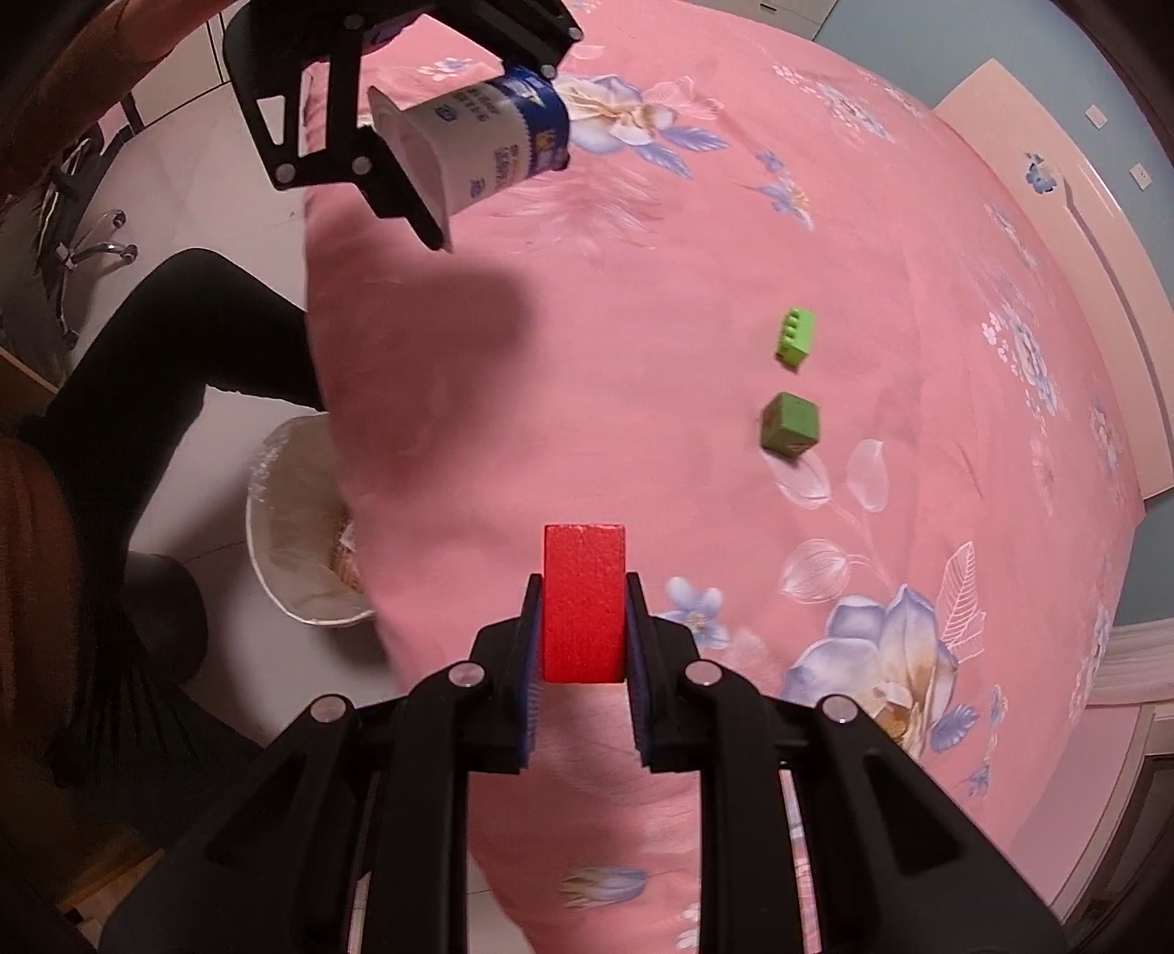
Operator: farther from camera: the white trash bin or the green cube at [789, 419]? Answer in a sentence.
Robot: Between the white trash bin and the green cube at [789, 419], the greater distance from the camera belongs to the white trash bin.
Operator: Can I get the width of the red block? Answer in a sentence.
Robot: The red block has a width of 20 millimetres.
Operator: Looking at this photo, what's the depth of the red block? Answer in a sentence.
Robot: From where the picture was taken, the red block is about 106 millimetres away.
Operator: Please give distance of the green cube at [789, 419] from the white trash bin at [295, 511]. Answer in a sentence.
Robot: The estimated distance from the white trash bin at [295, 511] to the green cube at [789, 419] is 594 millimetres.
